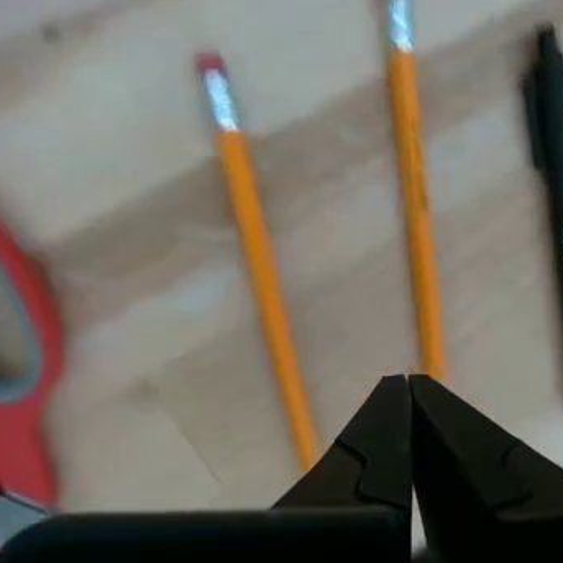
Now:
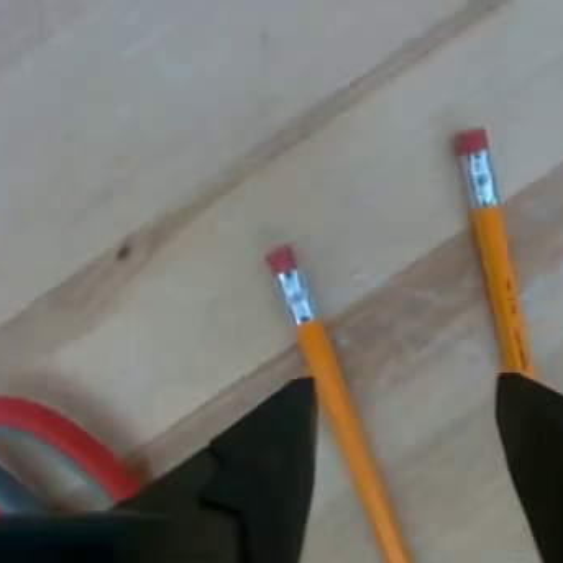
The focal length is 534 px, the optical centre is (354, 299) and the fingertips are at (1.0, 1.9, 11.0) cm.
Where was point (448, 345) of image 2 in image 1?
[358, 185]
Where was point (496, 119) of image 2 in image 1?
out of view
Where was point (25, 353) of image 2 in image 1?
out of view
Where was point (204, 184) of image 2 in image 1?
out of view
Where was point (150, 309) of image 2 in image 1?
[73, 97]
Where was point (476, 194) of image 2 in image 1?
[393, 35]
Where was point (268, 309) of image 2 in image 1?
[193, 113]
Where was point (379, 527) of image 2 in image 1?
[280, 360]
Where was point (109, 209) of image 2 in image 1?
out of view
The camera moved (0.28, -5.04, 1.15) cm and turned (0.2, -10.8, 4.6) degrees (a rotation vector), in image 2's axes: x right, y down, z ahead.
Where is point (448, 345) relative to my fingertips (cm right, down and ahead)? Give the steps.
In image 1: (358, 185)
Lens distortion: small
With the camera's turn undone = (358, 185) rotated by (-0.2, 10.8, -4.6) degrees = (451, 181)
Shift in y = 181 - 345 = -164 px
Pixels from centre = 181 - 299 = -118 px
Depth = (focal length × move down - pixels from centre × move ahead) / shift = (534 × (-5.04) - (-118) × 1.15) / (-164) = (-2691.36 - (-135.7)) / (-164) = -2555.66 / (-164) = 15.6 cm
Right of the camera = (x - centre x) × depth / focal length = (448 - 354) × 15.6 / 534 = 2.7 cm
Down from the camera = (y - centre y) × depth / focal length = (345 - 299) × 15.6 / 534 = 1.3 cm
From the fingertips = (right, down, depth) - fingertips = (2.7, 1.3, 15.6) - (1.0, 1.9, 11.0) = (1.7, -0.6, 4.6) cm
Between the fingers? no
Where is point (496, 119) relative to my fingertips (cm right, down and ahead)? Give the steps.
In image 1: out of view, so can't triangulate
Depth ≈ 14.1 cm
Right of the camera = (x - centre x) × depth / focal length = (496 - 354) × 14.1 / 534 = 3.7 cm
Down from the camera = (y - centre y) × depth / focal length = (119 - 299) × 14.1 / 534 = -4.8 cm
From the fingertips = (right, down, depth) - fingertips = (3.7, -4.8, 14.1) - (1.0, 1.9, 11.0) = (2.7, -6.7, 3.1) cm
Between the fingers? no
